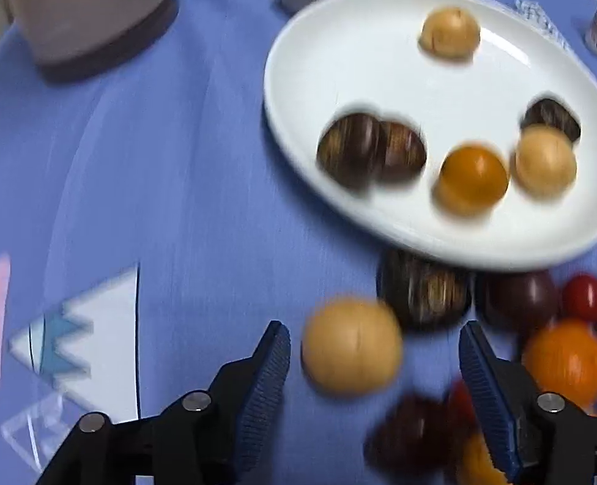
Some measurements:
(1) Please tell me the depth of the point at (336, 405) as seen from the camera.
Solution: around 6.6 inches
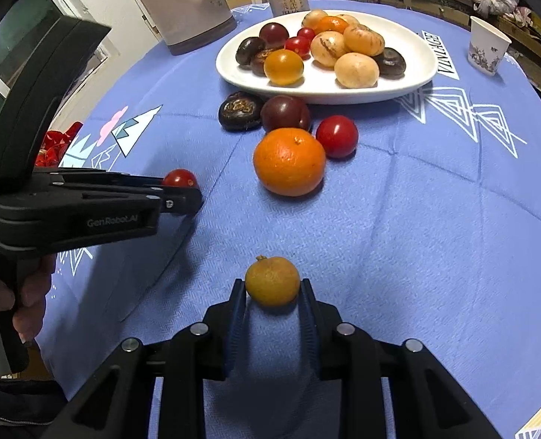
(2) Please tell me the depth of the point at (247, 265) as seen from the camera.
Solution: around 6.0 inches
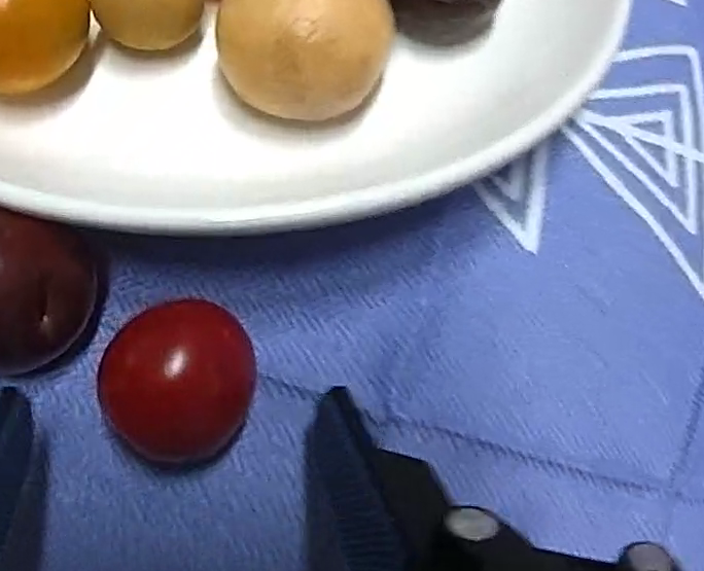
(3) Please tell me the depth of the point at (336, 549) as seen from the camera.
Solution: around 5.2 inches
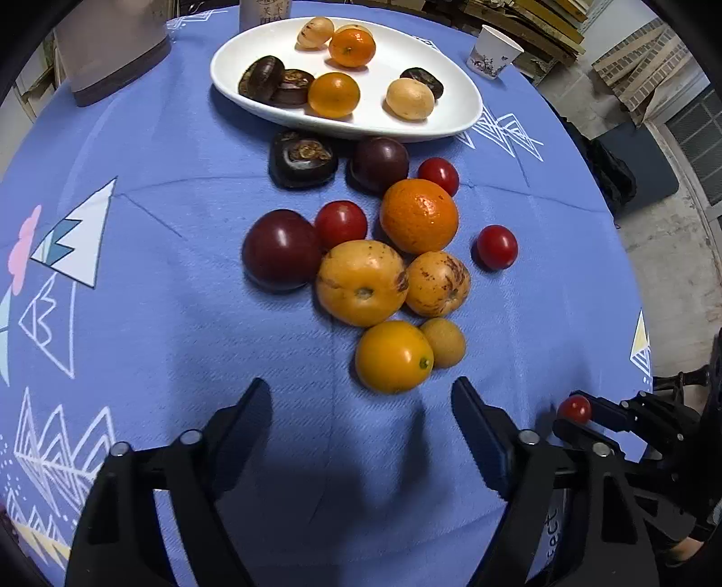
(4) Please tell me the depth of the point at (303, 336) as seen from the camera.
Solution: around 5.8 inches
